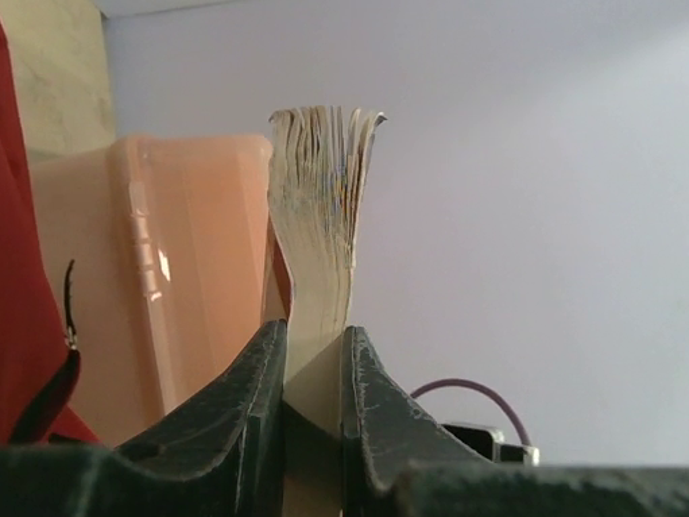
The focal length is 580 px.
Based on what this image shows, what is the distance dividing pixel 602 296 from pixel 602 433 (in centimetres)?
19.6

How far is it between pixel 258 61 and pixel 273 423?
803 mm

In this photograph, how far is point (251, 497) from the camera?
77mm

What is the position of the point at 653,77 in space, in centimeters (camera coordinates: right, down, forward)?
(45.7, -26.7, 84.4)

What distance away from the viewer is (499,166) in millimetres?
839

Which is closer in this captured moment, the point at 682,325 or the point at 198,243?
the point at 198,243

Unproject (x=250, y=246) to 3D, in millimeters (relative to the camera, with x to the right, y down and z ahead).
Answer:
(-74, -10, 455)

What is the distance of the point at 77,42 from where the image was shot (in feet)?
2.161

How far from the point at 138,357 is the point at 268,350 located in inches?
14.05

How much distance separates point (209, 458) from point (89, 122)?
2.224 feet

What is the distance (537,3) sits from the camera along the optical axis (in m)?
0.841

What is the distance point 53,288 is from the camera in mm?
448

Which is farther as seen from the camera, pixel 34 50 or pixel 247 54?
pixel 247 54

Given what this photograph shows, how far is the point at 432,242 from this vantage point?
2.746 feet

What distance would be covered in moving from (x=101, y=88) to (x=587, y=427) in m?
0.803

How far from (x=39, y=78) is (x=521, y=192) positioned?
625 millimetres

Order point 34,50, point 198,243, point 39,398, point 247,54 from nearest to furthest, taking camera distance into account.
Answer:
point 39,398, point 198,243, point 34,50, point 247,54

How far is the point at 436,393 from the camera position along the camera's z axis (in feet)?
2.741

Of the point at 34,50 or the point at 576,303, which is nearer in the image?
the point at 34,50

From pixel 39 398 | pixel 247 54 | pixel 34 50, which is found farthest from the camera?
pixel 247 54

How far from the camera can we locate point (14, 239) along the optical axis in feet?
0.893

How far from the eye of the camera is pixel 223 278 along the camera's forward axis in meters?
0.454

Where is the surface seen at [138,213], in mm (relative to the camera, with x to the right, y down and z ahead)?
(-153, -33, 431)
